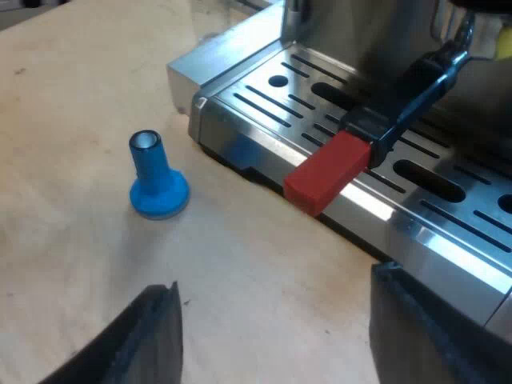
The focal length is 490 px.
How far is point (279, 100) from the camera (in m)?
0.427
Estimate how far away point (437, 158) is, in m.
0.379
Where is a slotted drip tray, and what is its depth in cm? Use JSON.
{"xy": [298, 95], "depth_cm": 43.1}
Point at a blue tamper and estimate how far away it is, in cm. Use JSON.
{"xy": [158, 192], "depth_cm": 40.6}
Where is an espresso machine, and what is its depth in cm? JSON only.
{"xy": [366, 106], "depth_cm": 26.1}
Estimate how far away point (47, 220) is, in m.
0.419
